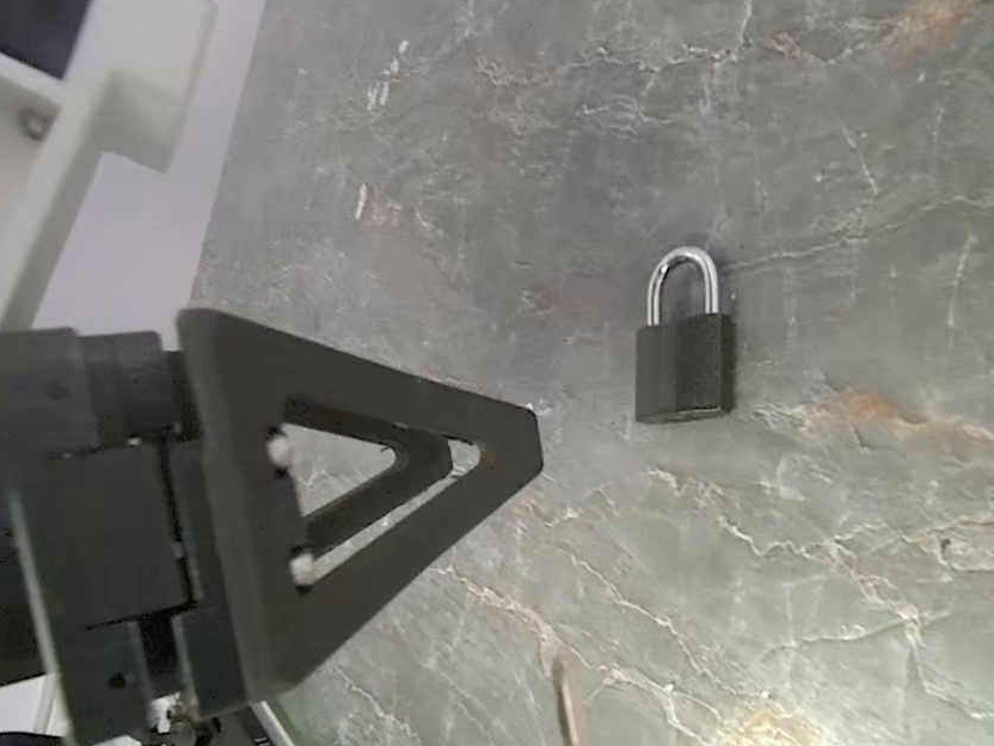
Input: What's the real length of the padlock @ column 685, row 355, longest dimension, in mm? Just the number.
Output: 57
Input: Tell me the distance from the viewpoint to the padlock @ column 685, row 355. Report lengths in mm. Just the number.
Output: 247
